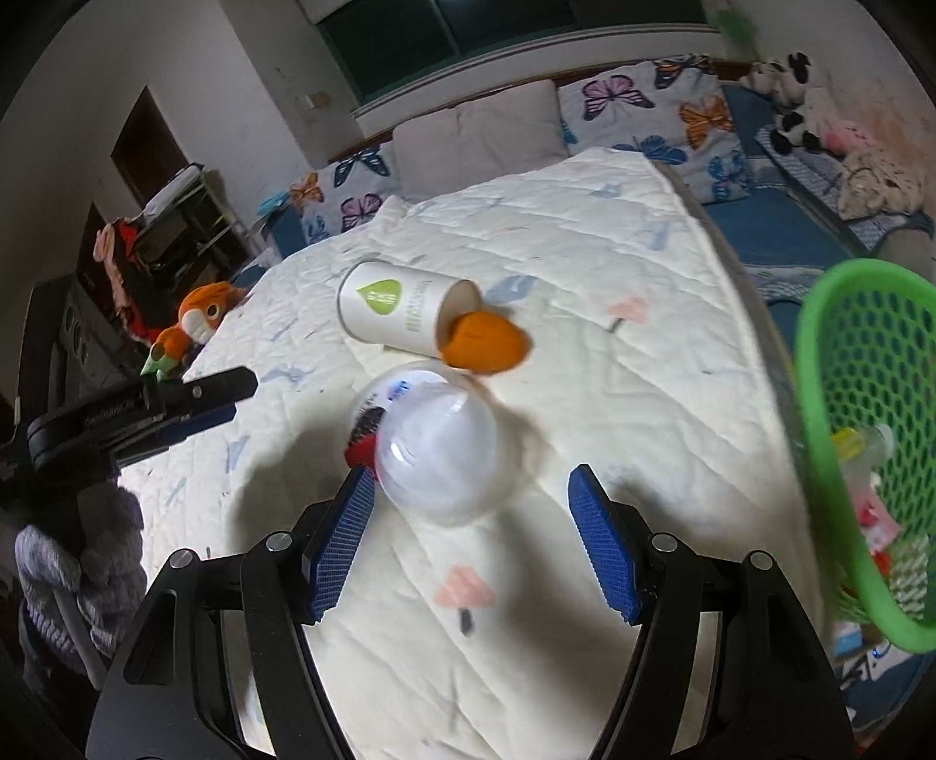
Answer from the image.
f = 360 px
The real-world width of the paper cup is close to 5.4 centimeters.
